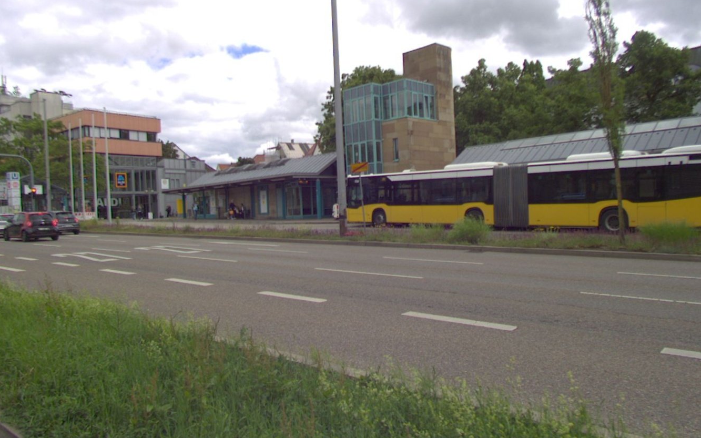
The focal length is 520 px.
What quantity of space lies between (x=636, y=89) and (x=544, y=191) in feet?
82.1

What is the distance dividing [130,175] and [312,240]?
64.6m

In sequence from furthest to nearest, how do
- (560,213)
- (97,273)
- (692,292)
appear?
(560,213), (97,273), (692,292)

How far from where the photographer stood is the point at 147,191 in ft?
235

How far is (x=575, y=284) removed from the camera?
879 centimetres

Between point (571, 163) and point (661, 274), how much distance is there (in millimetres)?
12124

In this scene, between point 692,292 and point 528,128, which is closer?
point 692,292

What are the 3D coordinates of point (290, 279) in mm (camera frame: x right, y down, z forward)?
(-1118, 1095, 9715)

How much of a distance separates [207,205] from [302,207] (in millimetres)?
13595

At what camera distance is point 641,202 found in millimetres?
19508

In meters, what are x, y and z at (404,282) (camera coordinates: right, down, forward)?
(0.93, 1.06, 9.18)

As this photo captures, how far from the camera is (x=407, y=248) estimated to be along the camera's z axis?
53.6 feet

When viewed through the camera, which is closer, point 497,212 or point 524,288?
point 524,288

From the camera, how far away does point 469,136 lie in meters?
50.0

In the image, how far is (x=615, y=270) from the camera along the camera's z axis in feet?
34.9

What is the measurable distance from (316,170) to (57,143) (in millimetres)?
40355

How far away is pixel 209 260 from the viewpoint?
13.5m

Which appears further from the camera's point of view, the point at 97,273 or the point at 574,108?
the point at 574,108

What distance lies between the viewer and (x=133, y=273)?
1084cm

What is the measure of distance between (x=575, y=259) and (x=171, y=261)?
9.84 metres

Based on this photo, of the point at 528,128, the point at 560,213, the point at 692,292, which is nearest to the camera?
the point at 692,292

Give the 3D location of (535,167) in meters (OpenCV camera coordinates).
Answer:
(7.72, -2.07, 22.29)

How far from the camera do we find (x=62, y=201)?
6543 cm
